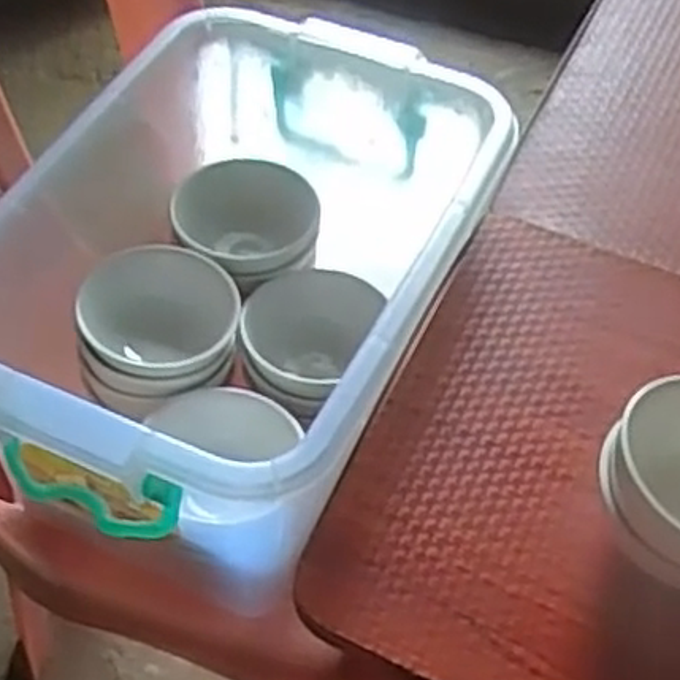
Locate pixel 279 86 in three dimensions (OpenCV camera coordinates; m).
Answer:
(-0.039, -0.162, 0.693)

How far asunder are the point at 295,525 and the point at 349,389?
11.2 cm

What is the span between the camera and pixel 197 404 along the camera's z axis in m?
0.627

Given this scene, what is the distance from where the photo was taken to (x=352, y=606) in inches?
19.63

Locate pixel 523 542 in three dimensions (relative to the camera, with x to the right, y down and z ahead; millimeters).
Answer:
(91, 101, 530)

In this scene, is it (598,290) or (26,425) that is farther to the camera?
(598,290)

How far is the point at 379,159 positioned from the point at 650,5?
0.229 metres

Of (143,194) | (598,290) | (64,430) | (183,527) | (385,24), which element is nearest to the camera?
(64,430)

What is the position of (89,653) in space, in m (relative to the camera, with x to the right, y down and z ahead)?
(-0.242, 0.304, 0.993)

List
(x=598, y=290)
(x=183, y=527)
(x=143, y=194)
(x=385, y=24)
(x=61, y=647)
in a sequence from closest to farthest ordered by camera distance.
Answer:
(x=183, y=527) → (x=598, y=290) → (x=143, y=194) → (x=61, y=647) → (x=385, y=24)

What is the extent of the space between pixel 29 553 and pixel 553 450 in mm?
308

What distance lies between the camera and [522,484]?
21.68 inches

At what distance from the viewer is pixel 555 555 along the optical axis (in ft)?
1.729

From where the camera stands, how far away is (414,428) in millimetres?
563

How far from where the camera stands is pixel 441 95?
0.657 metres

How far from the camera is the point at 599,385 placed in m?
0.591

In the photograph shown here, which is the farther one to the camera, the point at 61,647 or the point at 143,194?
the point at 61,647

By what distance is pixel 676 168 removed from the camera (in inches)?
27.07

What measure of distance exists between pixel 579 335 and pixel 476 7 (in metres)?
1.089

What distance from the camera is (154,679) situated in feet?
3.333

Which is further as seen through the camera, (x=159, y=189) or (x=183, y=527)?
(x=159, y=189)

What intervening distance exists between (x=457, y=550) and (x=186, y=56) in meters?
0.354

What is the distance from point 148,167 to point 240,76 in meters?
0.084
